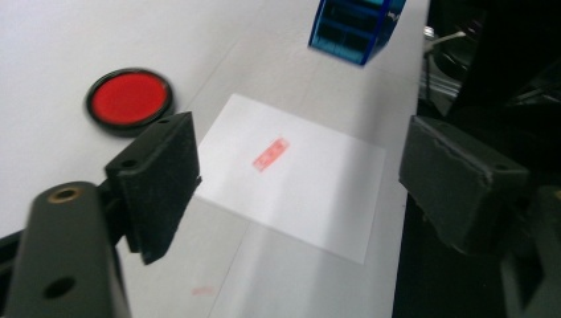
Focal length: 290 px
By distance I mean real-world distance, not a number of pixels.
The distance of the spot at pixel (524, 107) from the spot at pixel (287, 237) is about 12.6 in.
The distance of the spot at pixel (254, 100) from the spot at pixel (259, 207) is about 4.2 in.
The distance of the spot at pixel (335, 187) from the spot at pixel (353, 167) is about 1.0 in.
